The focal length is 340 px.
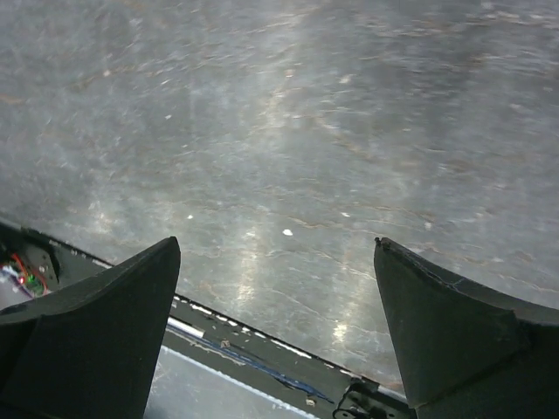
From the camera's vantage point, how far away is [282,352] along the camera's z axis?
38.7cm

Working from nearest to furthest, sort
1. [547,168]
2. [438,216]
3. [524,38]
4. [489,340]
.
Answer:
[489,340] < [524,38] < [547,168] < [438,216]

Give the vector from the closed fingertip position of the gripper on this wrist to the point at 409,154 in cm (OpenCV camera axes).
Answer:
(8.6, -5.3, 7.1)

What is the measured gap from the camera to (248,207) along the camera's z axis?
292 mm

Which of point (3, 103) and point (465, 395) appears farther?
point (3, 103)

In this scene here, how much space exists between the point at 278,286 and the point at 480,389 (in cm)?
26.5

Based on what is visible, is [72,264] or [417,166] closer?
[417,166]

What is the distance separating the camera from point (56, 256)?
0.452 meters

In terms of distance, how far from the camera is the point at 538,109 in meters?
0.183

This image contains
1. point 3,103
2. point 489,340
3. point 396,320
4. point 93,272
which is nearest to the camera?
point 489,340

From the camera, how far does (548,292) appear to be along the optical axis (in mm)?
237

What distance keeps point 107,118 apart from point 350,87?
0.211 m

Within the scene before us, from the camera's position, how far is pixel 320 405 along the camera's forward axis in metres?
0.410

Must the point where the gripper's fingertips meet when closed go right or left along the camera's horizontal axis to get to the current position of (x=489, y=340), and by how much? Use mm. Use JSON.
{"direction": "right", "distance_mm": 45}

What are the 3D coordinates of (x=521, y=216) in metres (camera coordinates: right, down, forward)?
(0.154, 0.003, 0.216)

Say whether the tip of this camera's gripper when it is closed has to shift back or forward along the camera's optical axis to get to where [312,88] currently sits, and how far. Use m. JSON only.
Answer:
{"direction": "forward", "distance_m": 0.071}

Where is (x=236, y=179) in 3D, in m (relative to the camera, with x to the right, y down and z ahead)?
(-0.035, -0.026, 0.281)

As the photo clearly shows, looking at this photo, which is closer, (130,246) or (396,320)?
(396,320)

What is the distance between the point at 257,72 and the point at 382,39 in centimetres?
8.1

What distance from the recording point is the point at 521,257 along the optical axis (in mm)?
230

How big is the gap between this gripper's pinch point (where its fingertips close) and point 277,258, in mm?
165

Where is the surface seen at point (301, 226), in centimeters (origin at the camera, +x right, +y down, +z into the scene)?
(1.8, 1.3, 28.3)

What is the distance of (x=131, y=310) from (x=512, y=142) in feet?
0.703

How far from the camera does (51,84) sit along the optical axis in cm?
29.8

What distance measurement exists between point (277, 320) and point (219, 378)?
0.570 feet

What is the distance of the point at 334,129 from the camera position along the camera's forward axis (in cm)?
22.9

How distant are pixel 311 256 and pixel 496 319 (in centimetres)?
23.0
